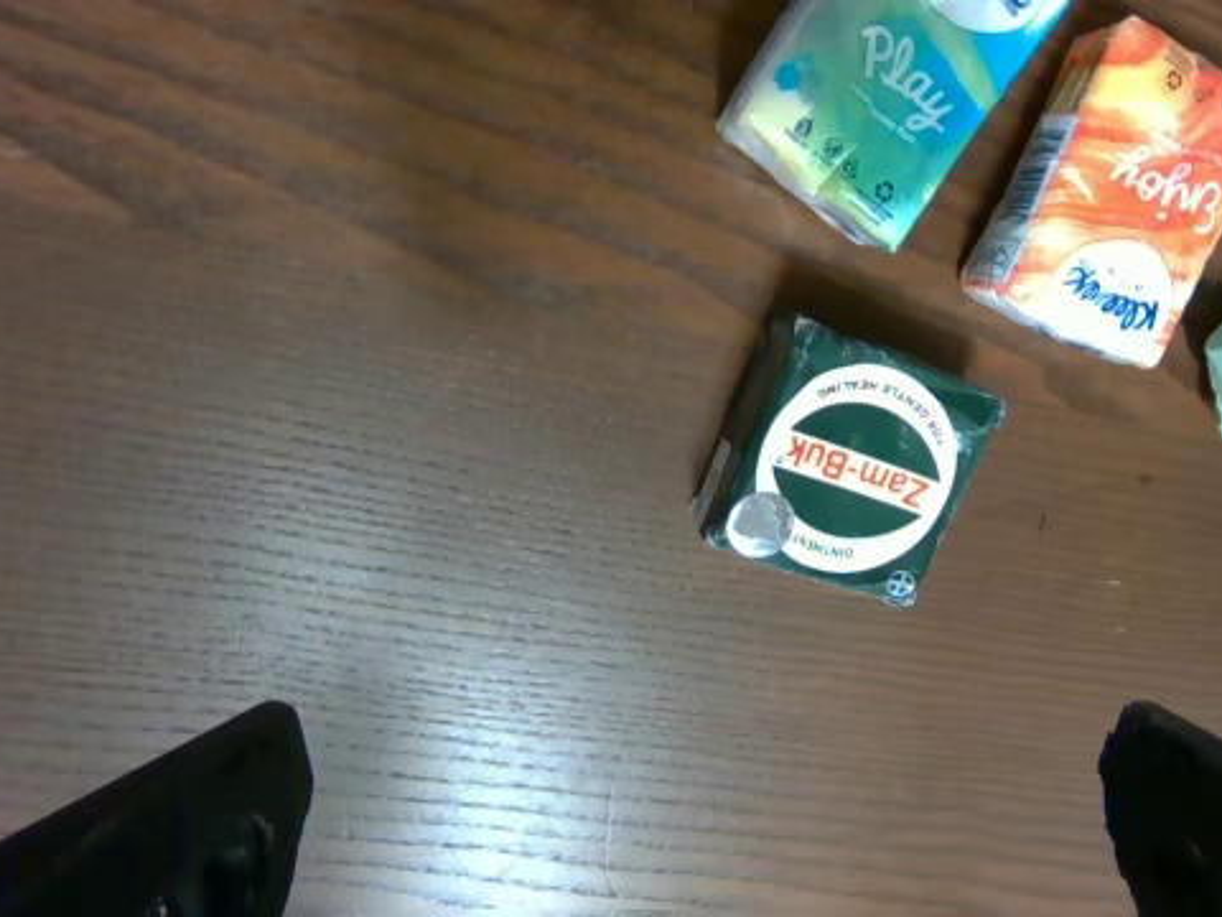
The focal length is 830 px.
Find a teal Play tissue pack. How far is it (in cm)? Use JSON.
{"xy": [882, 75], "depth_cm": 18.1}
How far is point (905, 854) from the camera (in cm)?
27.7
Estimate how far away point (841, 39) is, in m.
0.18
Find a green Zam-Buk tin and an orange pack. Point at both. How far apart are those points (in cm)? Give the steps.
Green Zam-Buk tin: pixel (859, 431), depth ~ 20.6 cm
Orange pack: pixel (1154, 136), depth ~ 20.2 cm
Gap across the image ~ 10.3 cm
Depth gap = 20.6 - 20.2 = 0.4 cm
Total distance = sqrt(gap across the image**2 + depth gap**2) = sqrt(10.3**2 + 0.4**2) = 10.3 cm
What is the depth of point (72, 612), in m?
0.20
